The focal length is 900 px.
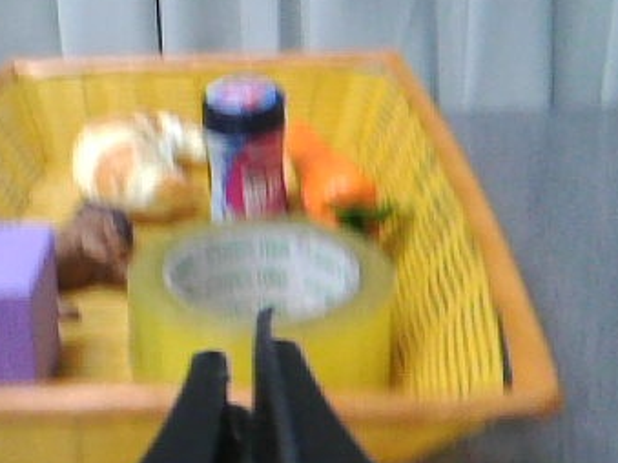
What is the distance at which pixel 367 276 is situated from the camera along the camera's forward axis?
0.372 m

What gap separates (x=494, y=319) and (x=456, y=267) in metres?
0.055

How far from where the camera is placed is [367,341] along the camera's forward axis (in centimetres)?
34.7

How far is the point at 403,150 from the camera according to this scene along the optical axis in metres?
0.527

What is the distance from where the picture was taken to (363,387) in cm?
35.4

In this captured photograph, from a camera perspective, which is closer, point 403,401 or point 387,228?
point 403,401

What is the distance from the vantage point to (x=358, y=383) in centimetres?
35.0

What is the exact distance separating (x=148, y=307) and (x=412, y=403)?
0.114m

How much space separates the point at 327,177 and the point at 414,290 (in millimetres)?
121

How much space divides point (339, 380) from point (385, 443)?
4.1cm

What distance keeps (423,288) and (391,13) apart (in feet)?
1.388

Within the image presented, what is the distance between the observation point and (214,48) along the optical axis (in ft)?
2.541

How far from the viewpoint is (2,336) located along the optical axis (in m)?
0.345

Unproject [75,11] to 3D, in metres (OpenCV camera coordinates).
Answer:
(-0.200, -0.188, 0.746)

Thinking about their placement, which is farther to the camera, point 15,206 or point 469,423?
point 15,206

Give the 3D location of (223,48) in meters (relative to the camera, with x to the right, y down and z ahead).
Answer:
(-0.075, -0.161, 0.779)

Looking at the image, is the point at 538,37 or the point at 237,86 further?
the point at 538,37

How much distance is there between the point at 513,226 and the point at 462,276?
0.638 feet

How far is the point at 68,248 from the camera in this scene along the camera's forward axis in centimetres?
45.8

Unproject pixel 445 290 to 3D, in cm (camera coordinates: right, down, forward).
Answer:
(5.7, 2.4, 38.5)

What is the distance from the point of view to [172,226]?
546 mm

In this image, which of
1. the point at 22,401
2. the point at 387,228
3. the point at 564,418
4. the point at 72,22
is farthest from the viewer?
the point at 72,22

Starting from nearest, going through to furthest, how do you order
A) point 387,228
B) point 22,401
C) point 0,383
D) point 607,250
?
point 22,401
point 0,383
point 387,228
point 607,250
